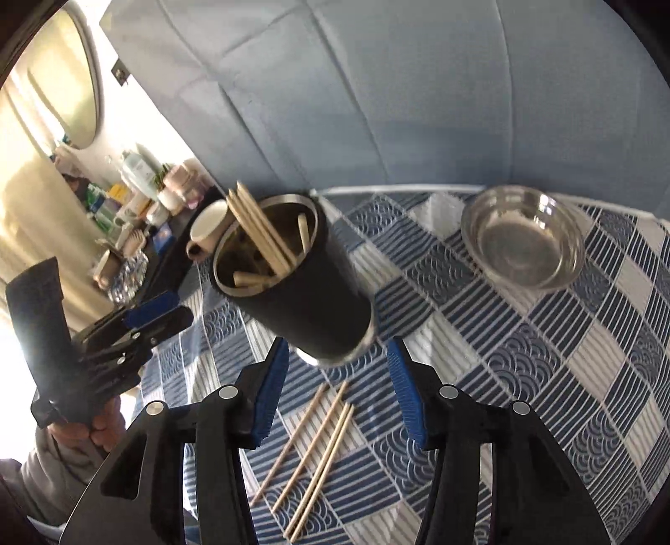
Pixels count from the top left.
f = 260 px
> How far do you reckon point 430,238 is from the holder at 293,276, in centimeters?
Estimated: 23.3cm.
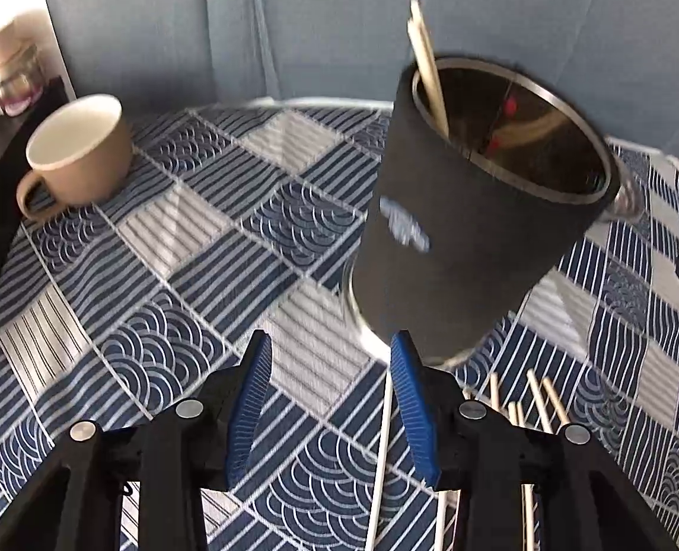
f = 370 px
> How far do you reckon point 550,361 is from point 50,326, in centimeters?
Estimated: 38.4cm.
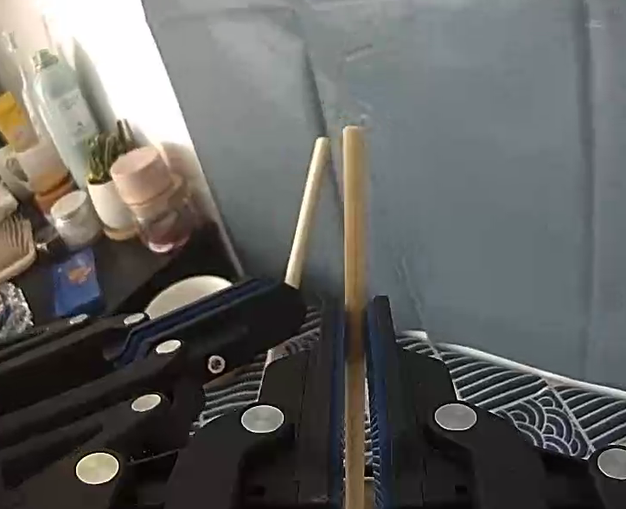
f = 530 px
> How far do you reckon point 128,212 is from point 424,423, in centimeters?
Estimated: 55.5cm.
